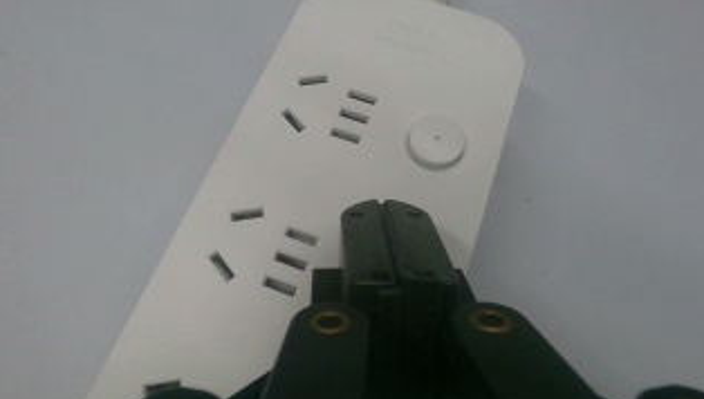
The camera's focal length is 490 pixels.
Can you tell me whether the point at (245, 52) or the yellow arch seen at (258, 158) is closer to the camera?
Not in view.
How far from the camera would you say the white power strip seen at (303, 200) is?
Around 117 mm.
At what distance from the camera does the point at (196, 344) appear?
Around 102 mm.
